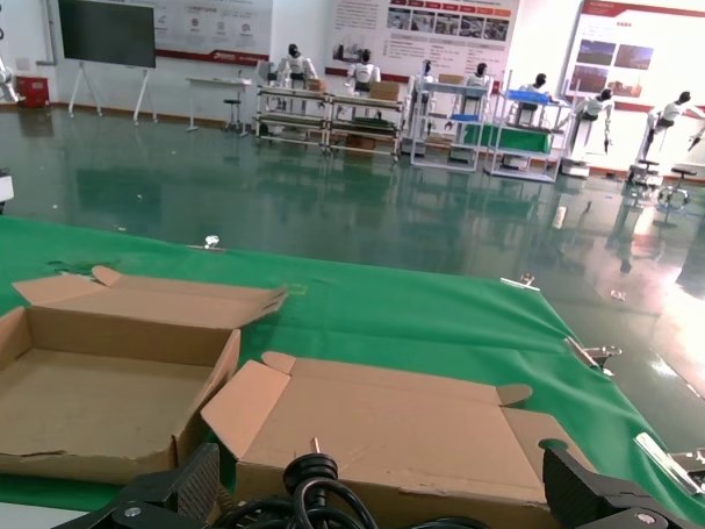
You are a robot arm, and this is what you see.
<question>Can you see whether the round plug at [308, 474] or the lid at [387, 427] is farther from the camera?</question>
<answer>The lid</answer>
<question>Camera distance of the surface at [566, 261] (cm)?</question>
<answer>372.1 cm</answer>
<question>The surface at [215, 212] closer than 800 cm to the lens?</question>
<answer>Yes</answer>
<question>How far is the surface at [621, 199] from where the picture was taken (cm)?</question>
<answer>591.2 cm</answer>
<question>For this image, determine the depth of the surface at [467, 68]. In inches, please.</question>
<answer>257.4 in</answer>
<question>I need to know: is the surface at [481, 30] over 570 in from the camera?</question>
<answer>No</answer>
